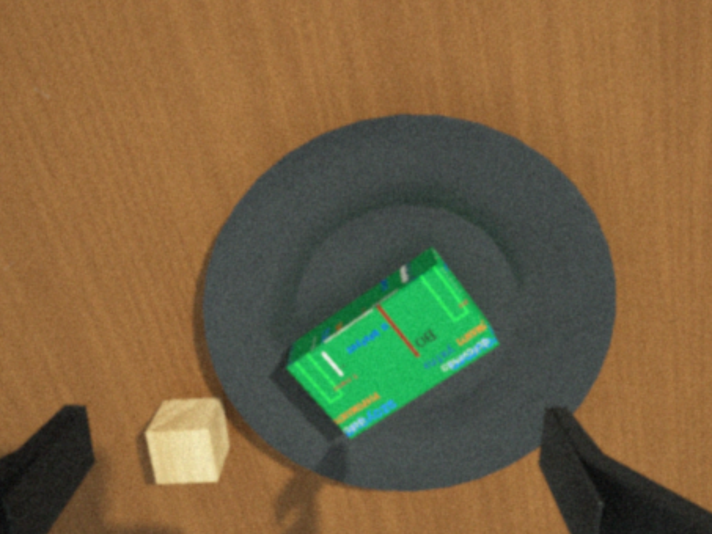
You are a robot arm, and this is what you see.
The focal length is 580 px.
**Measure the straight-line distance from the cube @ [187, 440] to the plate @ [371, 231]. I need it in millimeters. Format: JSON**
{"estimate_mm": 113}

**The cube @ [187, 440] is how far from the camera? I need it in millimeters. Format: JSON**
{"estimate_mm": 239}

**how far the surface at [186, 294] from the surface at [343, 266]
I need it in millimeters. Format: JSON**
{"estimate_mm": 68}

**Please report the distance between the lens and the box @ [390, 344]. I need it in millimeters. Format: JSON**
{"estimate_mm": 220}

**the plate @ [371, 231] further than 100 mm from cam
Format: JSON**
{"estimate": true}

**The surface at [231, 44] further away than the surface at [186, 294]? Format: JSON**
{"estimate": false}

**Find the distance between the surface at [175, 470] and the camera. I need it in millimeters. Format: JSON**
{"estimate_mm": 244}

